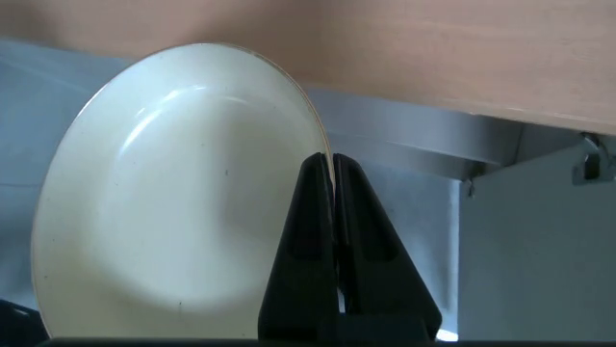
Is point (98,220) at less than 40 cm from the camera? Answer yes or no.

yes

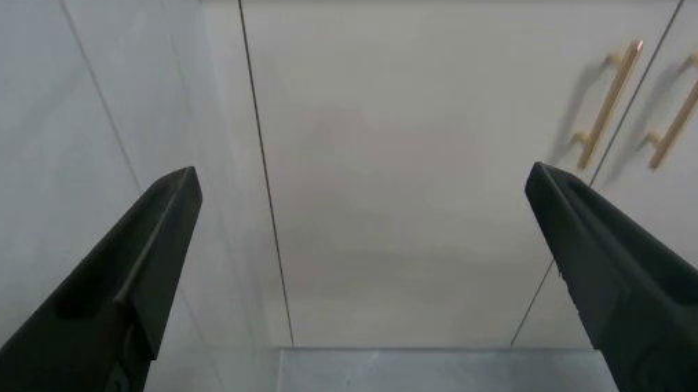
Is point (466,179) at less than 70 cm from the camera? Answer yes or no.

yes

